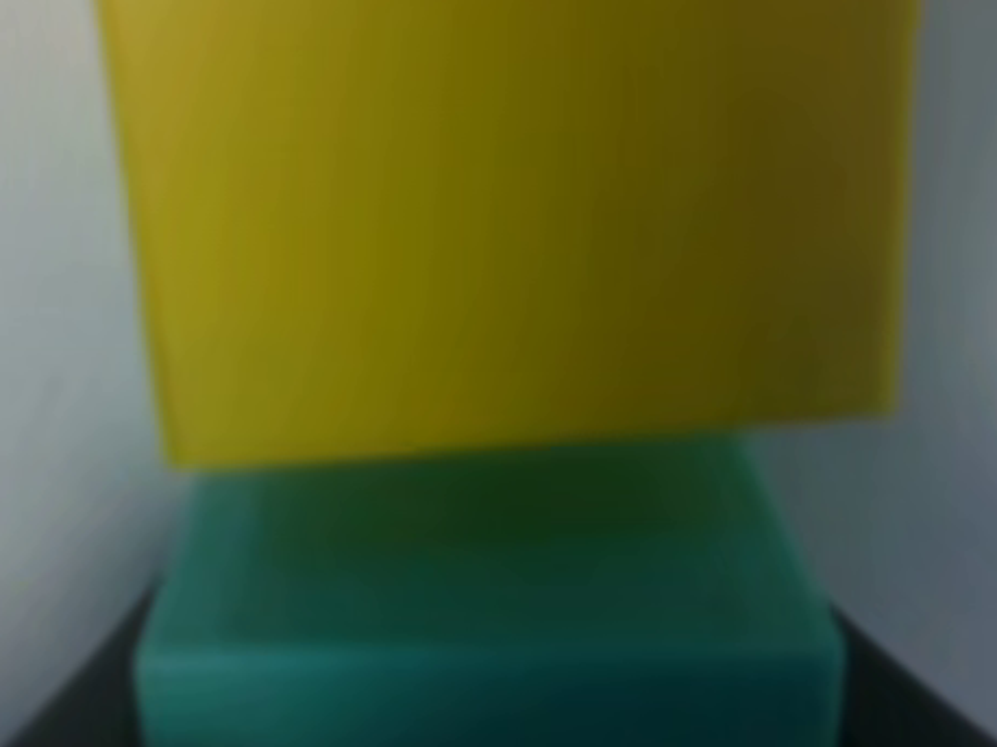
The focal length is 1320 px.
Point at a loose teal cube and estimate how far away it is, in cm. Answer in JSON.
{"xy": [488, 643], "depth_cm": 8.4}
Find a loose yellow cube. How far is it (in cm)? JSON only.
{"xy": [499, 101], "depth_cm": 7.9}
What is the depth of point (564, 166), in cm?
8.0
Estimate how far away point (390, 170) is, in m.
0.080
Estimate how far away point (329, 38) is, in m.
0.077
